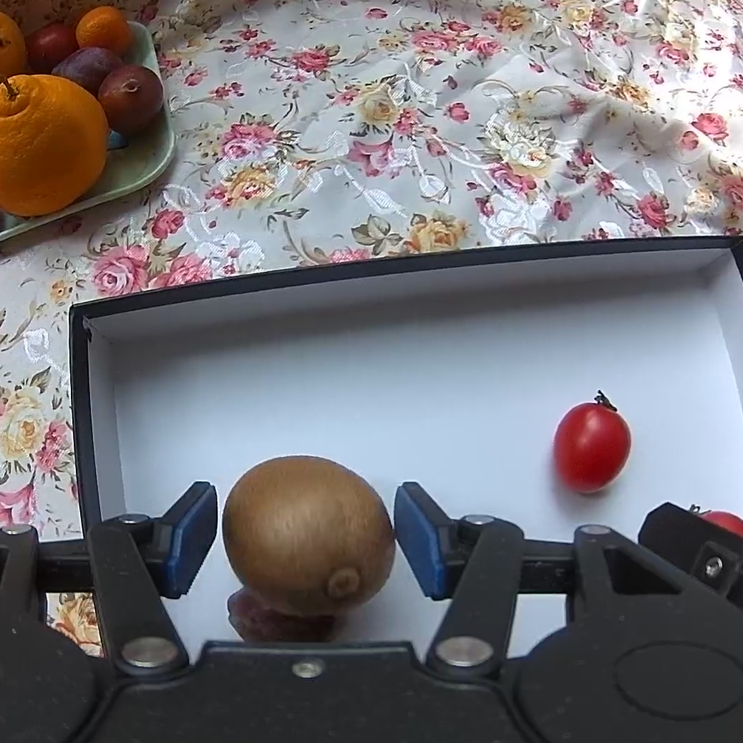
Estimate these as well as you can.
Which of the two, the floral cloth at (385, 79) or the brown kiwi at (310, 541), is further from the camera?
the floral cloth
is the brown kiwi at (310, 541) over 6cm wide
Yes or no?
no
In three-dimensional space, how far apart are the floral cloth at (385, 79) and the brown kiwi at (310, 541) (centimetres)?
25.9cm
